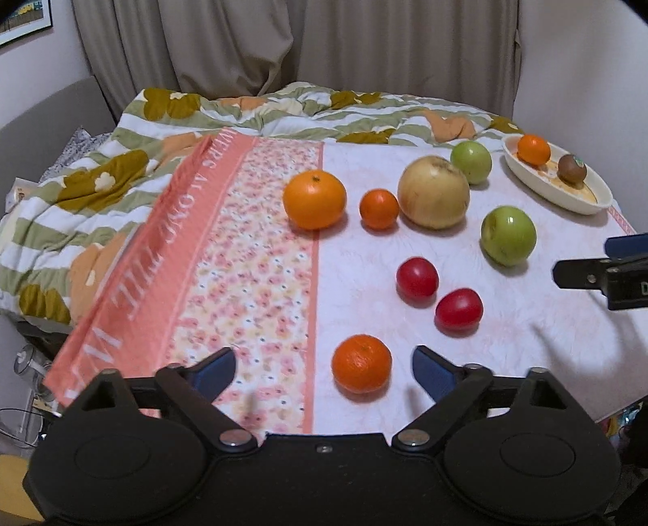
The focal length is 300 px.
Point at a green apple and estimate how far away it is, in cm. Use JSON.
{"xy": [509, 236], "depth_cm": 21.4}
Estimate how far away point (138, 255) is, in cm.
23.0
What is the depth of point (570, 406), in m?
0.063
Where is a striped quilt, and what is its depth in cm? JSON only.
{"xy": [77, 229], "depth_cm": 62.0}
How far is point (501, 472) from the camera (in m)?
0.044
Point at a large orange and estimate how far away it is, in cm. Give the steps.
Position in the image: (314, 196)
Endpoints: (284, 207), (345, 192)
Size in the image = √((345 - 284)² + (207 - 192)²) = 63 px
True size ≈ 5.7 cm
Distance = focal length · true size / size in the image = 300 · 5.7 / 63 = 27.1 cm
